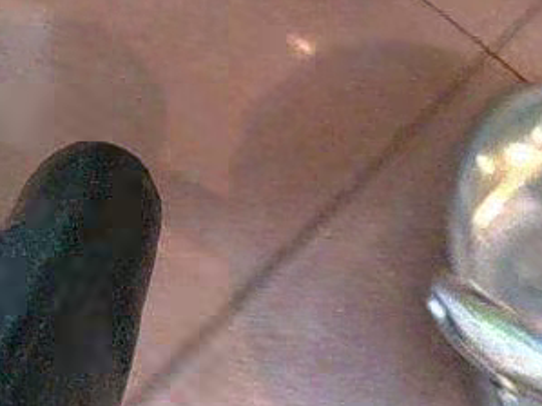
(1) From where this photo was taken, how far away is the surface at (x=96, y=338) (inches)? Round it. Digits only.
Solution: 3
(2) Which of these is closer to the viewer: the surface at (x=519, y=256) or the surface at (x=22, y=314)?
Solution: surface at (x=22, y=314)
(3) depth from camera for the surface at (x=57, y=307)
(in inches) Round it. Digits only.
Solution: 3
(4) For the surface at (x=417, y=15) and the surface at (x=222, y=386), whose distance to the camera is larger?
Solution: surface at (x=417, y=15)
